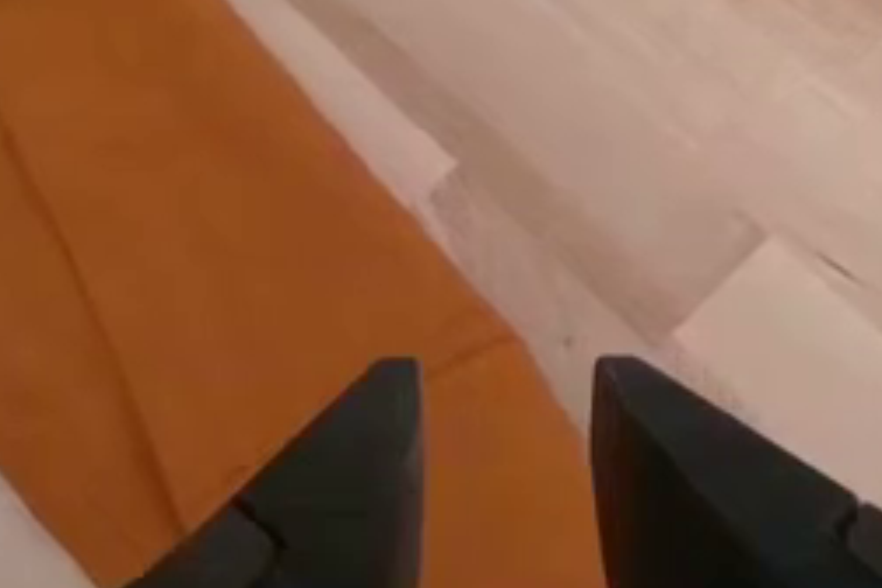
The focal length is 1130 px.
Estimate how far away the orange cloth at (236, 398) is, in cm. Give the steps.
Actual size ~ 13.2 cm
Edge pixels: (68, 544), (426, 235)
Apparent size = sqrt((426 - 68)**2 + (544 - 235)**2) = 473 px
Distance = focal length * actual size / apparent size = 1130 * 13.2 / 473 = 31.5 cm
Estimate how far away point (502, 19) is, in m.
0.355
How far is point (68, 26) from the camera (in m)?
0.367
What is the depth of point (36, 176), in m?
0.352
